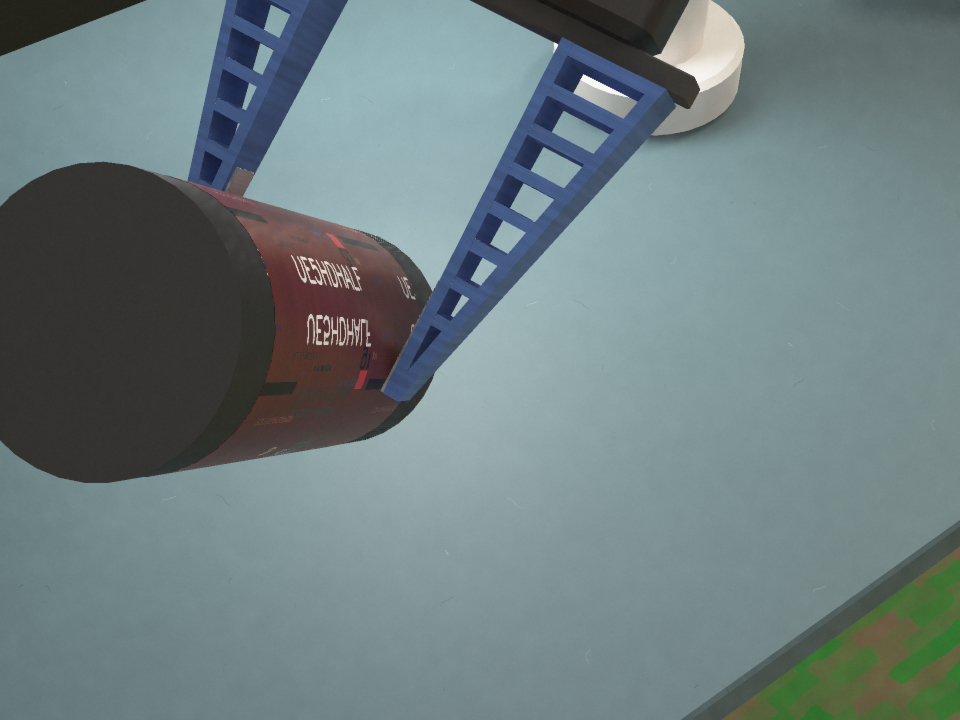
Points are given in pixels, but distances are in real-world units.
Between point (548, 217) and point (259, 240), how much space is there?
0.261ft

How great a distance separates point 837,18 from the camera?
0.88m

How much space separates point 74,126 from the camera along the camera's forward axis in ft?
2.69

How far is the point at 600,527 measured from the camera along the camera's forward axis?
62.1 cm

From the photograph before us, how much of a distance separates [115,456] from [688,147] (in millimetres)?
601

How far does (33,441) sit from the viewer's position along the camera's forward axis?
25.1cm

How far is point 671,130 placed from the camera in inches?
31.36

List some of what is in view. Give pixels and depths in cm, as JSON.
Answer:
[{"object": "bottle", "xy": [189, 326], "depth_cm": 24.3}]

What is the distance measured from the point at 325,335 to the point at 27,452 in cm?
6.5

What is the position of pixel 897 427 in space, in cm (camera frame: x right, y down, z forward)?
(20.7, 3.3, 65.6)

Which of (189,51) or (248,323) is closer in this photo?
(248,323)

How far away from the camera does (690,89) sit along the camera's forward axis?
0.31m

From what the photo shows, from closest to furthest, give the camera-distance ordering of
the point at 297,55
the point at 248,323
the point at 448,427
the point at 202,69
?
the point at 248,323 < the point at 297,55 < the point at 448,427 < the point at 202,69

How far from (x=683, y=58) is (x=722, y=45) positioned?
31 millimetres

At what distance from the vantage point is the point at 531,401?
0.67 meters

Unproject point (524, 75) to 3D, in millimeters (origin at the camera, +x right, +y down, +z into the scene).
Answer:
(28, -182, 845)

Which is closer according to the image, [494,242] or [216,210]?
[216,210]

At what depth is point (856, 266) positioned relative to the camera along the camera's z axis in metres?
0.73
